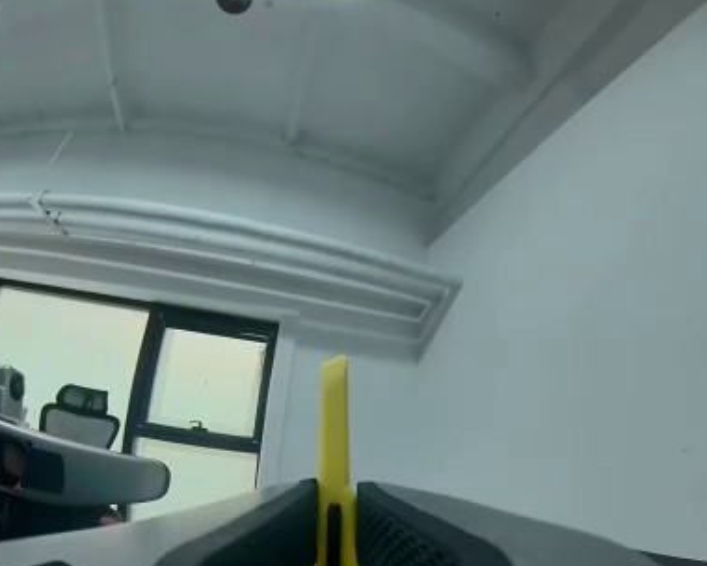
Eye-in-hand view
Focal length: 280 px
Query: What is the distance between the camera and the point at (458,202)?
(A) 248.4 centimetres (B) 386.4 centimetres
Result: A
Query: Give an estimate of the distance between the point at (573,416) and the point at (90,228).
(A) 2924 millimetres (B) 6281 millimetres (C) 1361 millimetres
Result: A
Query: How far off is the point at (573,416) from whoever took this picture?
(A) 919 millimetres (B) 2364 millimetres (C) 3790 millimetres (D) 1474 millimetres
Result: A
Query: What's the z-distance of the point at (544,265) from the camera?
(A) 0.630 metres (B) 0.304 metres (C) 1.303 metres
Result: C
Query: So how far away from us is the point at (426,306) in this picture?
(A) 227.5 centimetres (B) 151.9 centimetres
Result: A
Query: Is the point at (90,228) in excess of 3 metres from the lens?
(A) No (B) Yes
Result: A
